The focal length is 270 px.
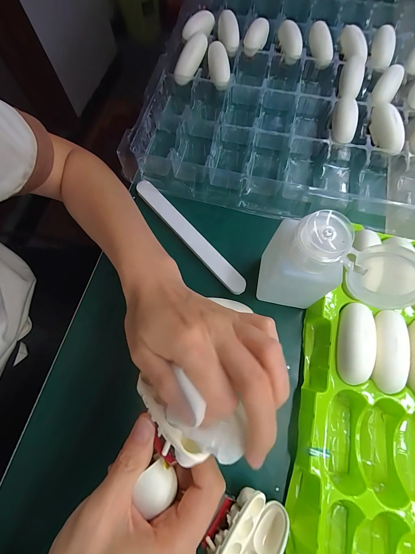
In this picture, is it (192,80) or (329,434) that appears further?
(192,80)

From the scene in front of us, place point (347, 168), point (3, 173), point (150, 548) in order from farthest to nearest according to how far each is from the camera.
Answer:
point (347, 168) > point (3, 173) > point (150, 548)

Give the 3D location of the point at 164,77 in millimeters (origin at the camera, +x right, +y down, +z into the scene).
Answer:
(-55, -254, 338)

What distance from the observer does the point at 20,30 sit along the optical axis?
864 mm

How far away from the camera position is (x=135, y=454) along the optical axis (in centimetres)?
14.8

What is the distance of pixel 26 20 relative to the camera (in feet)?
2.837

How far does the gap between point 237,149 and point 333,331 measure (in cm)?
24.3

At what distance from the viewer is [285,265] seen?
200mm

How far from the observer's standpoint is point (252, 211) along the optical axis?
11.65 inches

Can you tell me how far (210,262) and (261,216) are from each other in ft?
0.265

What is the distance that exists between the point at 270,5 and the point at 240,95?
19.5 centimetres

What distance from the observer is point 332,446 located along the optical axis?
0.725ft

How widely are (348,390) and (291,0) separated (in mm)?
540

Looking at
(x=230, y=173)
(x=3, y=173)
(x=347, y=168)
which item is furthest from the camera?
(x=347, y=168)

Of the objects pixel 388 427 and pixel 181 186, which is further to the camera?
pixel 181 186

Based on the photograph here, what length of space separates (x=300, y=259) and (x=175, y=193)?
17.7cm

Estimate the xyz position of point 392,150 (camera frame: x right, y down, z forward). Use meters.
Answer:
(0.211, -0.144, 0.302)

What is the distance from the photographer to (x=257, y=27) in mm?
366

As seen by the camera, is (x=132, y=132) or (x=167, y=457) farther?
(x=132, y=132)

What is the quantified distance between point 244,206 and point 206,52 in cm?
22.3

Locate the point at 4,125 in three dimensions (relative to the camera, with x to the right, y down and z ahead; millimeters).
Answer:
(-160, -119, 208)

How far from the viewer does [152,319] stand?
0.160 m

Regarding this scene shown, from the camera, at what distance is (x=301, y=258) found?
186 mm
